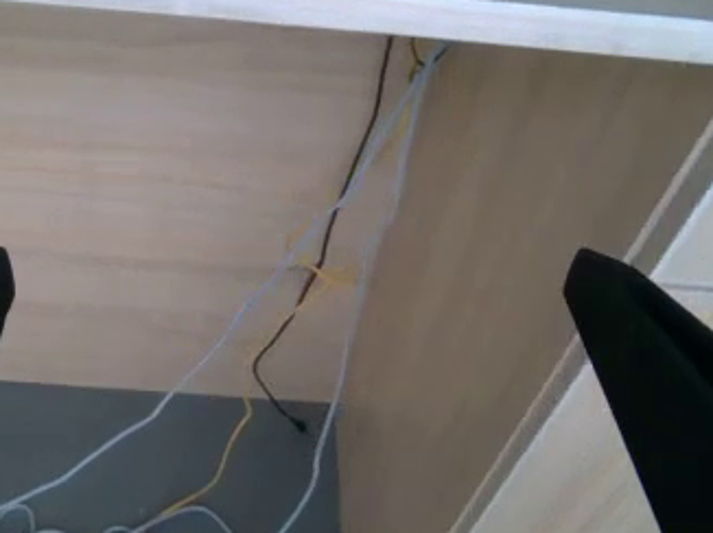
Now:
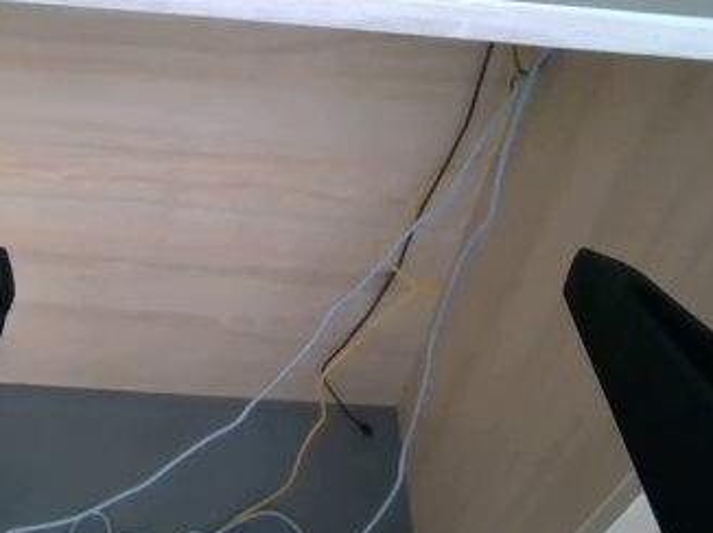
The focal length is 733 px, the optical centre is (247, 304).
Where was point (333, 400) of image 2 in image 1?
[264, 396]
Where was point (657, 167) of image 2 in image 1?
[518, 157]
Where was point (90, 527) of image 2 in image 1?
[14, 520]
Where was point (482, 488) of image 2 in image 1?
[387, 484]
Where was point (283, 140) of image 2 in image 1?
[191, 133]
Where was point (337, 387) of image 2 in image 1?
[269, 383]
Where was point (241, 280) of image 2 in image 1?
[164, 274]
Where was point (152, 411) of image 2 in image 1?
[85, 406]
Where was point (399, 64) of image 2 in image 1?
[299, 56]
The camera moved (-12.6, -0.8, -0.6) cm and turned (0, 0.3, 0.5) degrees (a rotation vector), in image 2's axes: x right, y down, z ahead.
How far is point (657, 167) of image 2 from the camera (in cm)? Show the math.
Same point in image 1: (518, 157)
Lens distortion: small
With the camera's turn undone = (518, 157) rotated by (0, -0.3, -0.5) degrees = (512, 155)
Disparity in x = 512 - 657 = -145 px
Pixels from centre = 512 - 247 = 265 px
Depth = (focal length * move right - pixels from centre * move ahead) / disparity = (733 * (-12.6) - 265 * (-0.6)) / (-145) = (-9235.8 - (-159)) / (-145) = -9076.8 / (-145) = 62.6 cm
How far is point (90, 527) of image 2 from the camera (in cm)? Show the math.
Same point in image 1: (14, 520)
Lens distortion: small
With the camera's turn undone = (14, 520) rotated by (0, -0.3, -0.5) degrees = (12, 522)
Disparity in x = 12 - 90 = -78 px
Pixels from centre = 12 - 247 = -235 px
Depth = (focal length * move right - pixels from centre * move ahead) / disparity = (733 * (-12.6) - (-235) * (-0.6)) / (-78) = (-9235.8 - 141) / (-78) = -9376.8 / (-78) = 120.2 cm
